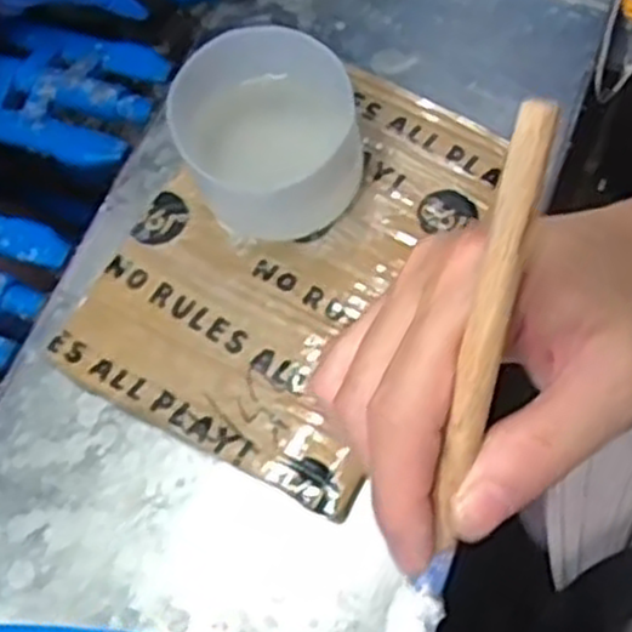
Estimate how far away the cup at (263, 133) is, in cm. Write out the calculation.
Edges: (263, 26), (263, 241)
Physical size ~ 11.2 cm
Size in the image = 241 - 26 = 215 px
Focal length ~ 920 px
Distance from the camera = focal length * physical size / size in the image = 920 * 11.2 / 215 = 47.9 cm
